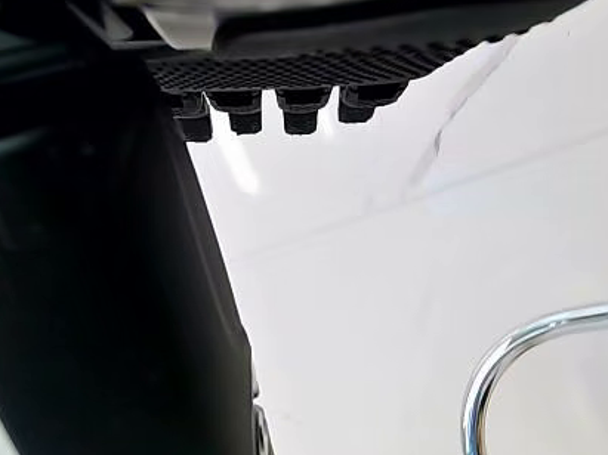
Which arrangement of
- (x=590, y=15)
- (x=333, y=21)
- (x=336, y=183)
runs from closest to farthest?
(x=333, y=21) < (x=590, y=15) < (x=336, y=183)

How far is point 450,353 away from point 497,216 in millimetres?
165

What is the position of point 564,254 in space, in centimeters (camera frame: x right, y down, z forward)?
(24.2, 2.5, 44.2)

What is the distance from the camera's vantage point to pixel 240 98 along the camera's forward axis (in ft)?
0.35

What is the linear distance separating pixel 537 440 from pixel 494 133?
0.33 meters

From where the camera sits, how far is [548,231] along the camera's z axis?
1.448ft

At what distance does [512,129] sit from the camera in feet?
1.42

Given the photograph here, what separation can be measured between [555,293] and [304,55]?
46.3 cm

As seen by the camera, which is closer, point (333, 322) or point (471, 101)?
point (471, 101)

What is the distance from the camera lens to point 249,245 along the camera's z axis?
0.60 m

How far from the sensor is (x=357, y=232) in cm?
52.5

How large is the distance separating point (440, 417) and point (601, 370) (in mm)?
174

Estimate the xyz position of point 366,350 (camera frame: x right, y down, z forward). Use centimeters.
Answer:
(7.5, 15.2, 56.1)

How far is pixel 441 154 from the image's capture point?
0.46 meters

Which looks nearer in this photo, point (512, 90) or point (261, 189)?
point (512, 90)

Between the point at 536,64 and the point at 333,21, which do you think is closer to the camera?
the point at 333,21

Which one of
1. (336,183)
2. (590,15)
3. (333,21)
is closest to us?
(333,21)

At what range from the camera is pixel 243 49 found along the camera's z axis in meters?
0.06

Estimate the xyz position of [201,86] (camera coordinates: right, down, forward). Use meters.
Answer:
(-0.019, -0.027, 0.083)

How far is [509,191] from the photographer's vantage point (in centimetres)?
44.6

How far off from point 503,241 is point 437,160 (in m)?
0.10

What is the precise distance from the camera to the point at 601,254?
1.408ft

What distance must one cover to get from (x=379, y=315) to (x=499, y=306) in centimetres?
12.9
